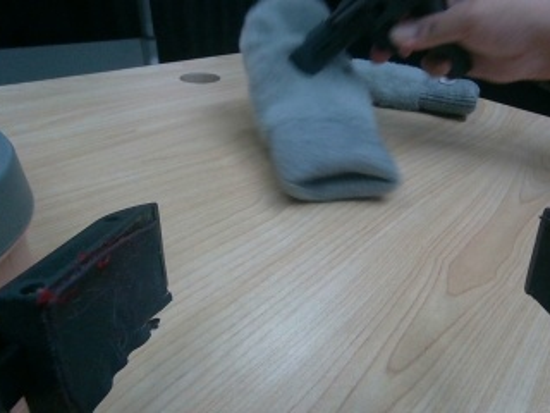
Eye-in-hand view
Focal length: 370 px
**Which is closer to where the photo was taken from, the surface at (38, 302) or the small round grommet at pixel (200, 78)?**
The surface at (38, 302).

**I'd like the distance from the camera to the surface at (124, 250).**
7.6 cm.

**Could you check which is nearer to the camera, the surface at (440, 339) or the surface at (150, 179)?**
The surface at (440, 339).

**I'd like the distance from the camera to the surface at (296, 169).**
24.1 cm.

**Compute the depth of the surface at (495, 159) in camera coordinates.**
31.6 cm.

